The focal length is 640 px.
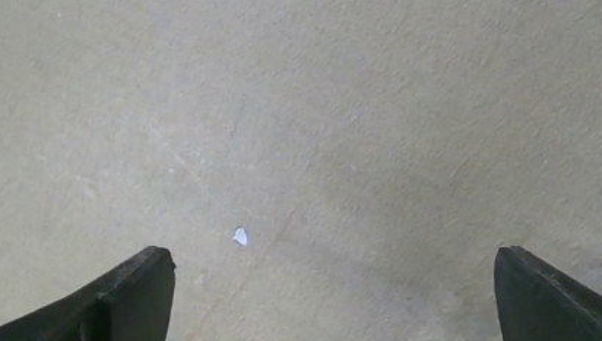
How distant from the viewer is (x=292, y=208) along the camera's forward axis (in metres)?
0.205

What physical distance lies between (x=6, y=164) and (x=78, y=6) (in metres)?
0.064

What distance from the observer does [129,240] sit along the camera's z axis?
225mm

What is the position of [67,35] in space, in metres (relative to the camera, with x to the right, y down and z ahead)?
(-0.078, -0.045, 0.219)

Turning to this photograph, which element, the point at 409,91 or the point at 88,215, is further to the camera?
the point at 88,215

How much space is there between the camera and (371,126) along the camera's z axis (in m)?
0.194

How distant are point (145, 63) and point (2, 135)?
64 mm

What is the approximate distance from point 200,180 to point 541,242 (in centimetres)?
11.0

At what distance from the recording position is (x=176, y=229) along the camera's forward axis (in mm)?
219

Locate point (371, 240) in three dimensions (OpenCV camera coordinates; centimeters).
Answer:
(2.3, 2.2, 19.9)

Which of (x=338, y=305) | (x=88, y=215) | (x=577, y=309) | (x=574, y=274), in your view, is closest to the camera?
(x=577, y=309)

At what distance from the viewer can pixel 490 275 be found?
0.190m

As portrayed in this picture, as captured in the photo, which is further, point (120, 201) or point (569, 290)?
point (120, 201)

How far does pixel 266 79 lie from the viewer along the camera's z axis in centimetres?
20.1

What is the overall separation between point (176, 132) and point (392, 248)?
8.0cm

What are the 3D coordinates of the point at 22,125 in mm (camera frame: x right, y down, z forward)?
(-98, -16, 230)

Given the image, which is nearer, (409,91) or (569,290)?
(569,290)

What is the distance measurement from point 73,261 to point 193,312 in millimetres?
49

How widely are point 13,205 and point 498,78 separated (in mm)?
175

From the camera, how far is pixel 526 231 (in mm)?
185

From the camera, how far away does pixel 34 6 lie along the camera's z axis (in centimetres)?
22.0

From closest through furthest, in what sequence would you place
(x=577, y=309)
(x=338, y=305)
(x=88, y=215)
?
1. (x=577, y=309)
2. (x=338, y=305)
3. (x=88, y=215)

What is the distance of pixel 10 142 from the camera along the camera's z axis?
232mm
